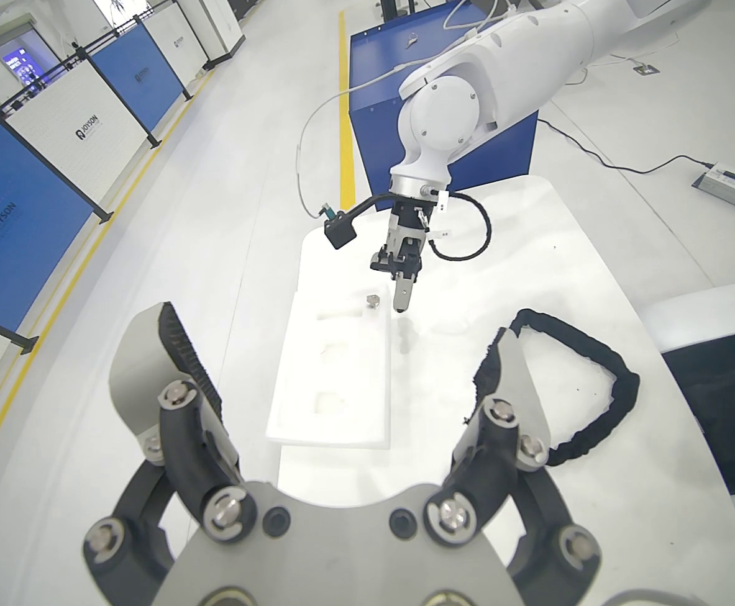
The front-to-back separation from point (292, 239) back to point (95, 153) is 3.0 feet.
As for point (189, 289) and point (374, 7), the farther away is point (374, 7).
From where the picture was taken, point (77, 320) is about 6.2 feet away.
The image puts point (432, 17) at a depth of 3.1 feet.
